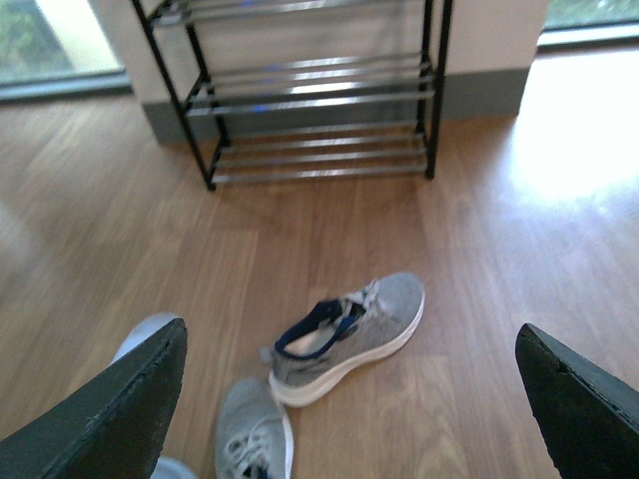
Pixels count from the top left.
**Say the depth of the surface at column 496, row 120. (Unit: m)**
1.016

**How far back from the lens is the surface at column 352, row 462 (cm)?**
49.7

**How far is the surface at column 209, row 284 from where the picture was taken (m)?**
0.711

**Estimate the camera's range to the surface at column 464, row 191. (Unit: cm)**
82.1

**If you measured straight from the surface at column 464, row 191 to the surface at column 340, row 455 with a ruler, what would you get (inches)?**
22.3

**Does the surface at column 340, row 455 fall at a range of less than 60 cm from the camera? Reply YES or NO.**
YES

